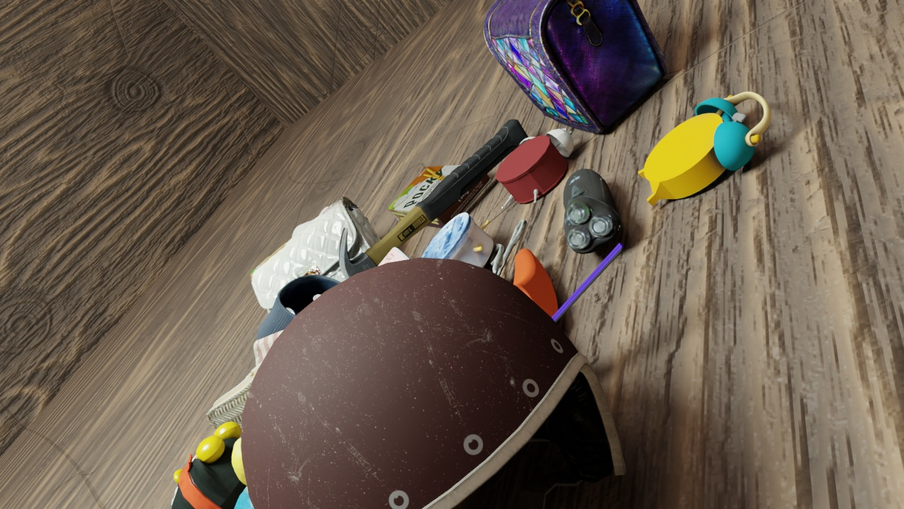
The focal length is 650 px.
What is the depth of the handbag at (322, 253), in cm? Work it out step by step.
Opposite edges: (255, 295), (368, 219)
Real span ≈ 19.8 cm
Span in pixels = sqrt((368 - 255)^2 + (295 - 219)^2) = 136 px
Depth = focal length * real span / span in pixels = 650 * 19.8 / 136 = 94.6 cm
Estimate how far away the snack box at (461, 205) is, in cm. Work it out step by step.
Opposite edges: (388, 210), (490, 177)
Real span ≈ 16.8 cm
Span in pixels = sqrt((490 - 388)^2 + (210 - 177)^2) = 107 px
Depth = focal length * real span / span in pixels = 650 * 16.8 / 107 = 102.1 cm
